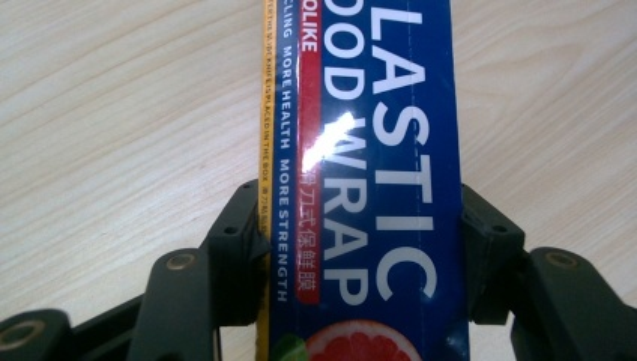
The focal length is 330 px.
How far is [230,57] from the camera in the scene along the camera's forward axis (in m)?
0.175

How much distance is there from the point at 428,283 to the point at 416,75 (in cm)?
5.4

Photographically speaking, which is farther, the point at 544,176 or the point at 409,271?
the point at 544,176

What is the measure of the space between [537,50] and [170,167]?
215 mm

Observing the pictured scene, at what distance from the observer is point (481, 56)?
0.184 metres

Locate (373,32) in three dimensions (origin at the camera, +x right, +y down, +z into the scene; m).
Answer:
(0.015, -0.041, 0.089)

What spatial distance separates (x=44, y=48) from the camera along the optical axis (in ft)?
0.555

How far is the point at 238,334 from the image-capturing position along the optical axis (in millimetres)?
166

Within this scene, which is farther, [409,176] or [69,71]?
[69,71]

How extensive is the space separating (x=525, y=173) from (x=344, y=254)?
152 millimetres

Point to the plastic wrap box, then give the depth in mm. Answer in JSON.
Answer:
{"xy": [368, 173], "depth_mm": 81}

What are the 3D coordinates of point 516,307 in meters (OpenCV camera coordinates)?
(0.044, 0.028, 0.072)

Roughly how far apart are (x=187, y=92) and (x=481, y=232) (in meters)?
0.157

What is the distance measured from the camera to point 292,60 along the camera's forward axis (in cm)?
8.6

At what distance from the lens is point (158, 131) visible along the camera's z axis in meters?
0.170

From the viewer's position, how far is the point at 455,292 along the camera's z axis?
78mm

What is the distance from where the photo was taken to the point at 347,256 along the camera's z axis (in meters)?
0.077
